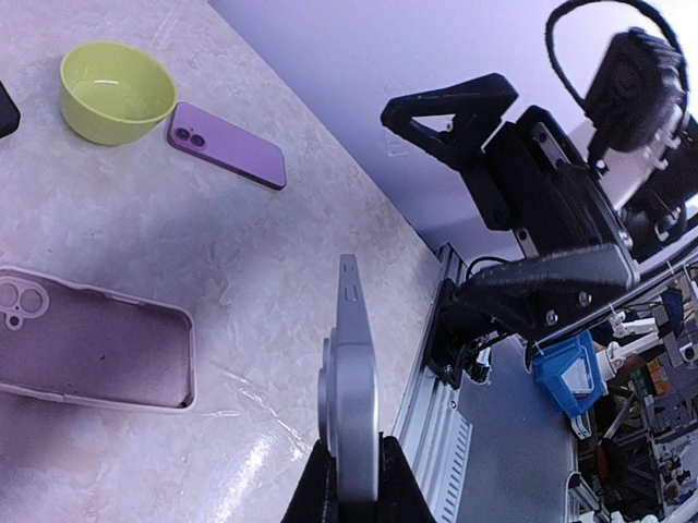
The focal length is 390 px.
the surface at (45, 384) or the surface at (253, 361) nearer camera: the surface at (45, 384)
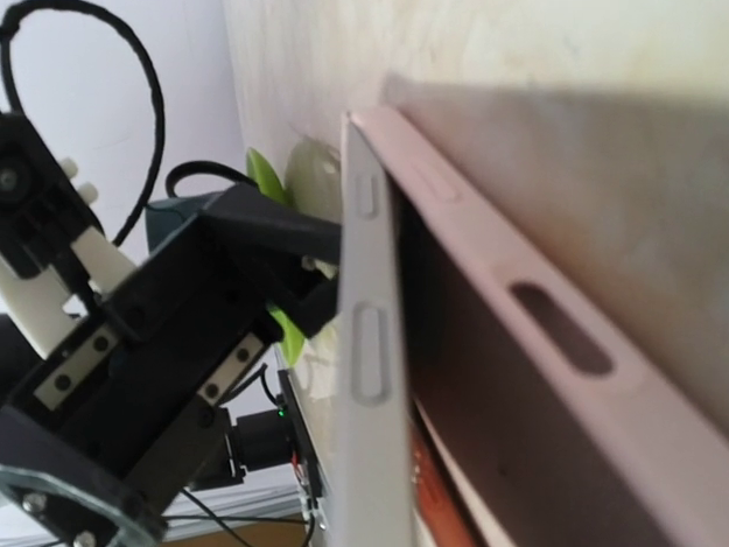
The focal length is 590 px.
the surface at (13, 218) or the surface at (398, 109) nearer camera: the surface at (398, 109)
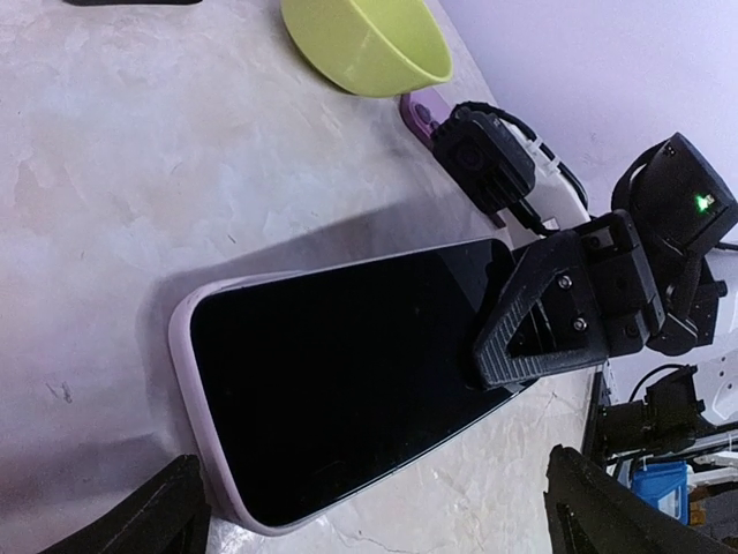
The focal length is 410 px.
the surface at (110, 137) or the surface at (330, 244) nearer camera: the surface at (110, 137)
